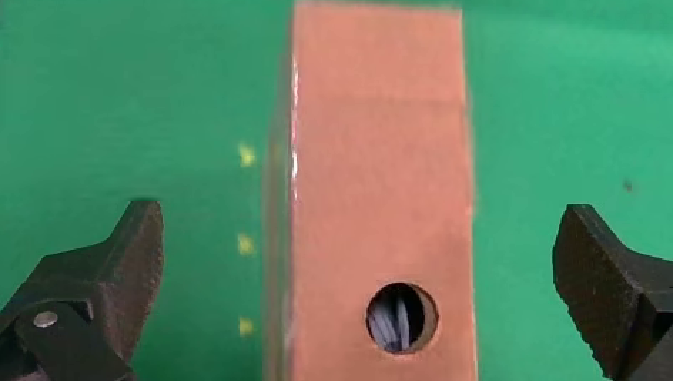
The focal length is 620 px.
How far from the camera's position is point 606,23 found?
1.445ft

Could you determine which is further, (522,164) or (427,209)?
(522,164)

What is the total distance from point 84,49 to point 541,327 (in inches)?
13.83

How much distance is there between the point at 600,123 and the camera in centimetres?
42.8

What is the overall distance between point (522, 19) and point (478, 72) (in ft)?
0.17

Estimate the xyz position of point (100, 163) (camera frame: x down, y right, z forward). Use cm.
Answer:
(-1.8, -15.3, 39.9)

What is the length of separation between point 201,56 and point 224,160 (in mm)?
73

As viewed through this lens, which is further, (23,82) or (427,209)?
(23,82)

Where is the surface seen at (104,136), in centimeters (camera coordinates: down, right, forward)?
(-3.5, -15.1, 40.1)

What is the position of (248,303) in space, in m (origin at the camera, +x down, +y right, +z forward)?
(0.071, -0.056, 0.394)

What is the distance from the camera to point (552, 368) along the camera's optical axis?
402 mm

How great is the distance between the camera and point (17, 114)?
39.9 cm

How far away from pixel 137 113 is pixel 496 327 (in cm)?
27.2

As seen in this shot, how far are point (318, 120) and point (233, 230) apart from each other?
23.7 cm

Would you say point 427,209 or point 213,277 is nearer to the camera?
point 427,209

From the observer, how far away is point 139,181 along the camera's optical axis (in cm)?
39.9

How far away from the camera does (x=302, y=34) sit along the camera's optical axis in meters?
0.18

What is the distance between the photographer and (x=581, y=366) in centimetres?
40.3

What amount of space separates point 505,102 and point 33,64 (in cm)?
31.7

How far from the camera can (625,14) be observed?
44.2 cm

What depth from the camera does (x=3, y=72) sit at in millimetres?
402
